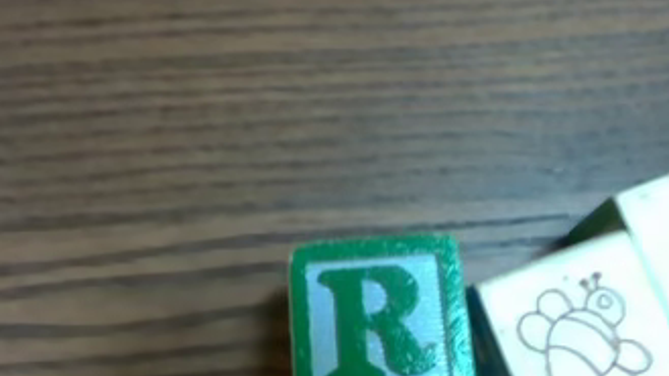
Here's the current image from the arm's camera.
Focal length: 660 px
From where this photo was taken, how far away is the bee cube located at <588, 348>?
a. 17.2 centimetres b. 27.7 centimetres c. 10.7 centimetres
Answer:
c
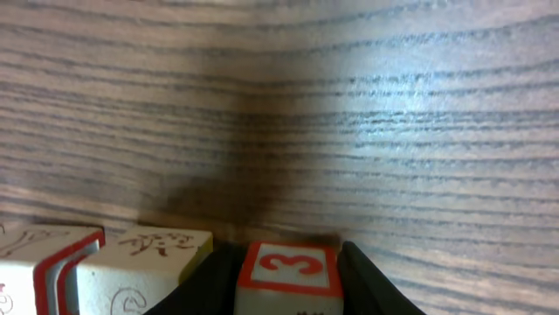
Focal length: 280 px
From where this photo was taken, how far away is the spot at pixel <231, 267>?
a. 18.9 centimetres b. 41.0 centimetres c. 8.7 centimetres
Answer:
c
